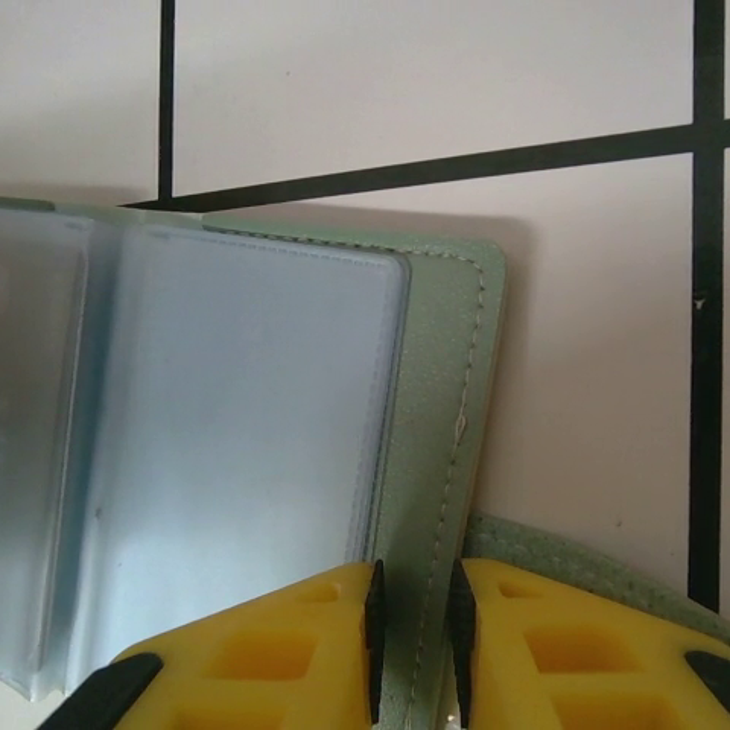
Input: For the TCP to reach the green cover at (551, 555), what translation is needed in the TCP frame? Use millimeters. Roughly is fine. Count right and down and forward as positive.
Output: (+19, -8, -1)
